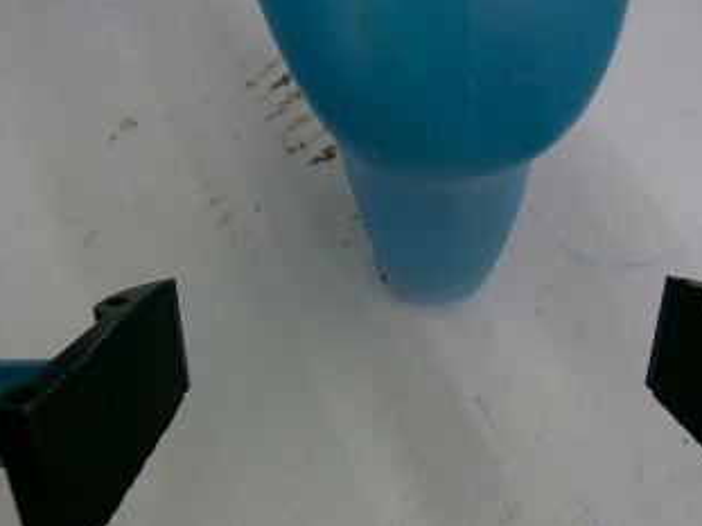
<question>Estimate depth: point (x=375, y=44). Use inches. Number only.</question>
<answer>2.3</answer>
<question>How far apart, point to point, are point (x=116, y=215) and point (x=202, y=511) (inches)? Number only.</question>
<answer>5.4</answer>
<question>How far are point (x=375, y=44) and point (x=141, y=204) from each other (inches)? Number only.</question>
<answer>8.0</answer>
<question>How far away from the viewer does point (x=116, y=215) sit (inches)? Number only.</question>
<answer>9.2</answer>
<question>what is distance of point (x=39, y=163) to the camera
Use inches. Number only.</question>
<answer>9.7</answer>
<question>Checking: how far is point (x=192, y=64) from point (x=213, y=380) (inches)? Number only.</question>
<answer>6.1</answer>
